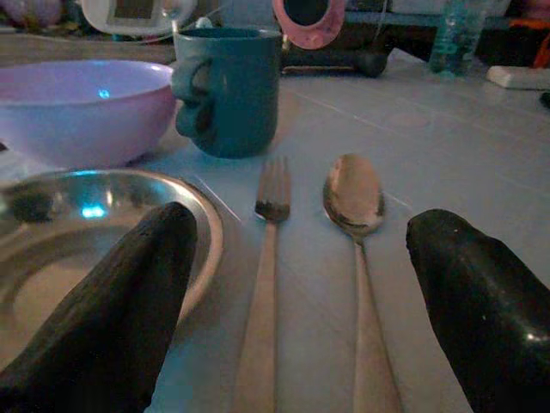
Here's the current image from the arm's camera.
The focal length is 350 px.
Work out which of the surface at [492, 302] and the surface at [284, 301] is closer to the camera.
surface at [492, 302]
Is the distance from the camera to the surface at [229, 198] greater than the distance to the surface at [287, 360]?
Yes
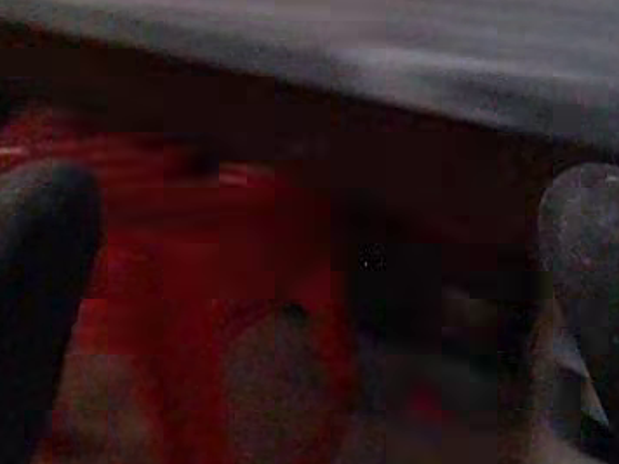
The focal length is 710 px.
Work out which of the surface at [609, 197] and the surface at [470, 304] is closer to the camera.
surface at [609, 197]
Is the distance from the camera to the surface at [414, 124] greater than the distance to the surface at [61, 183]?
Yes
